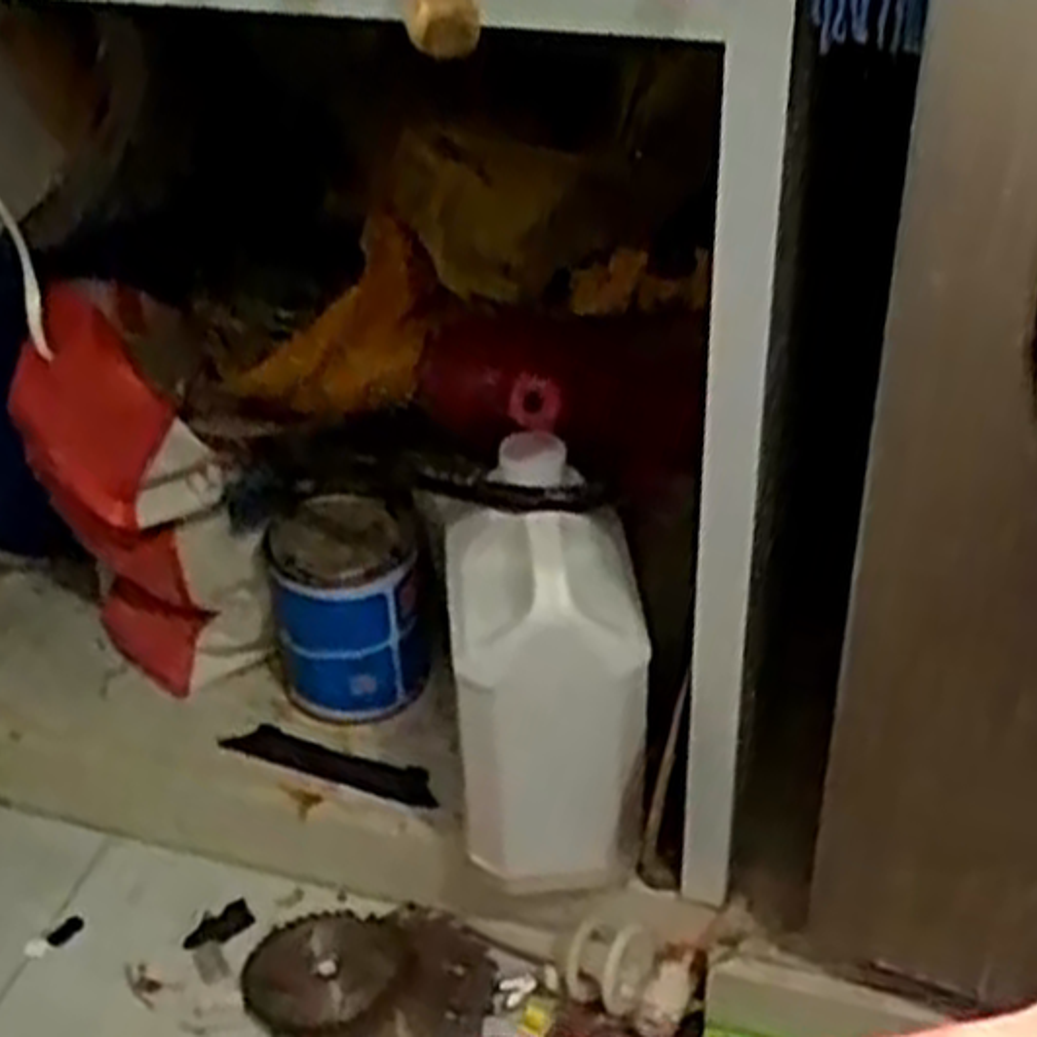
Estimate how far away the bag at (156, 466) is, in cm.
98.8
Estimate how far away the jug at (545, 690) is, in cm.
84.4
